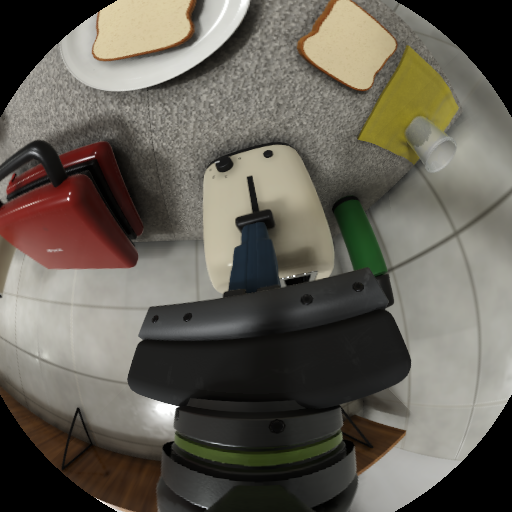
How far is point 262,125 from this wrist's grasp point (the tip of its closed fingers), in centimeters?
16.4

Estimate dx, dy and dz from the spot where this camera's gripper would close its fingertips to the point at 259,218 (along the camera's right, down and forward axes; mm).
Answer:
(3, -11, -8)

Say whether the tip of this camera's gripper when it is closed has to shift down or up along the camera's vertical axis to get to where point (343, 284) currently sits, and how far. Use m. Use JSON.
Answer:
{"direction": "down", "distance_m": 0.031}

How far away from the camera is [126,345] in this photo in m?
0.310

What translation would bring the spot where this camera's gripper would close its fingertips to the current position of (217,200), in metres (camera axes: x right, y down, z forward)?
(-0.046, -0.046, 0.046)

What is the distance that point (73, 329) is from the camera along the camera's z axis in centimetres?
26.4

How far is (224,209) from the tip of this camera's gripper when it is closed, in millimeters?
61

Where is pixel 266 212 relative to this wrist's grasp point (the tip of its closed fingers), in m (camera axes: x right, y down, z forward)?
(0.009, -0.016, -0.009)

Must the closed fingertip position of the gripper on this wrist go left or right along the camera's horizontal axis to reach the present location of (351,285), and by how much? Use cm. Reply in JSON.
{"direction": "right", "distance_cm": 3.6}

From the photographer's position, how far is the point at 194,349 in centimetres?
5.6

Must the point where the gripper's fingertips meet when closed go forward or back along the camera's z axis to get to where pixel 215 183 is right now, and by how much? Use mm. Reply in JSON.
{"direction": "forward", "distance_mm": 58}

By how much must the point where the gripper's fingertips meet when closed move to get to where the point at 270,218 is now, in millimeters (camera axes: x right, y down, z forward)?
(12, -11, -8)

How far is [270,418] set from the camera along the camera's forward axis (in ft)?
0.096

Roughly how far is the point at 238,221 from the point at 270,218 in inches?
1.08

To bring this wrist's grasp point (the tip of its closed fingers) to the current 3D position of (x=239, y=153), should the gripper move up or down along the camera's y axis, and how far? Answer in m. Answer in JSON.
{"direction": "up", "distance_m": 0.125}

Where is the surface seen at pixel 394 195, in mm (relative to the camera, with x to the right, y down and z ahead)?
(360, -157, 337)

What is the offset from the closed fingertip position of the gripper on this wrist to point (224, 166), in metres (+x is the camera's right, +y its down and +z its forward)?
(-0.040, -0.094, 0.049)

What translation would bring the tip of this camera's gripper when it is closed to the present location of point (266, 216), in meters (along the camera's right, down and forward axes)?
(0.009, -0.013, -0.009)
